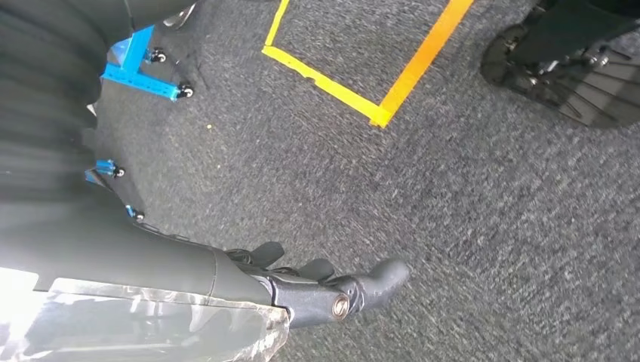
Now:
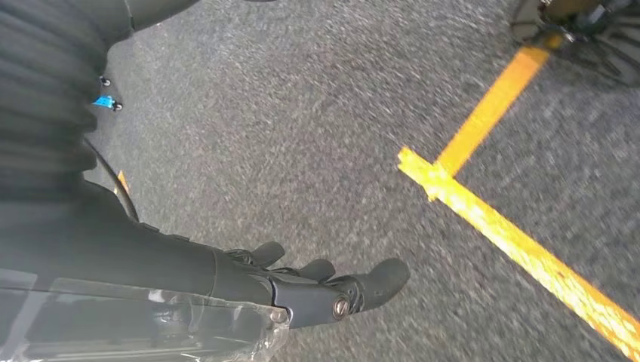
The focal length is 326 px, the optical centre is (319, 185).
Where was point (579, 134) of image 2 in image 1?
[544, 165]
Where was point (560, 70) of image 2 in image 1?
[526, 107]
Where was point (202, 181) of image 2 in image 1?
[183, 201]
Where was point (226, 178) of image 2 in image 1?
[207, 199]
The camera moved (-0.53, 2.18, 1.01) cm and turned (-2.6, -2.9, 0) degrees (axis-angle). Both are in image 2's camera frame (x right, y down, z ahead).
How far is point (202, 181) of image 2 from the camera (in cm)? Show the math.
Same point in image 1: (183, 201)
Lens distortion: small
With the camera's turn undone = (183, 201) rotated by (2.6, 2.9, 0) degrees = (202, 186)
Disparity in y = 186 - 181 = 5 px, too small to triangulate
Estimated depth: about 123.3 cm
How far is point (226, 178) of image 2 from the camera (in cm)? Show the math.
Same point in image 1: (207, 199)
Lens distortion: small
With the camera's turn undone = (207, 199) rotated by (2.6, 2.9, 0) degrees = (225, 184)
Disparity in y = 184 - 178 = 6 px, too small to triangulate
Estimated depth: about 112.2 cm
